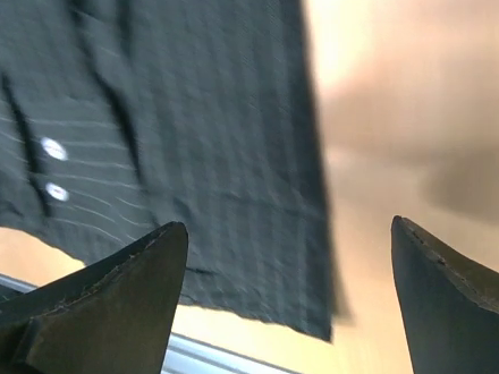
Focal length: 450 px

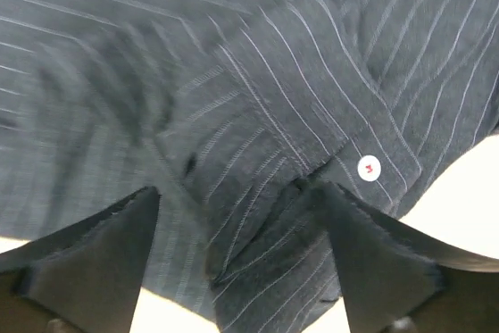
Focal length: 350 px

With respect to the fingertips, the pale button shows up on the right side of the frame.
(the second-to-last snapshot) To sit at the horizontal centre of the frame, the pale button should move right.
